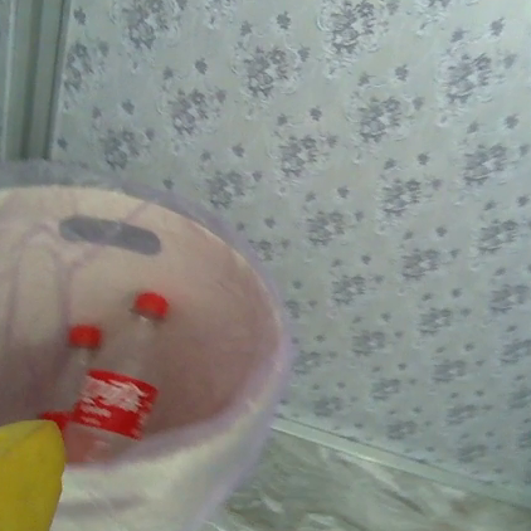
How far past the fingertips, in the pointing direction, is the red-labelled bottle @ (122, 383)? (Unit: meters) 0.257 meters in the pointing direction.
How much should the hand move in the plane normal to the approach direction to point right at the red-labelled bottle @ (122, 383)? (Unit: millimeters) Move the gripper 146 millimeters to the left and 198 millimeters down.
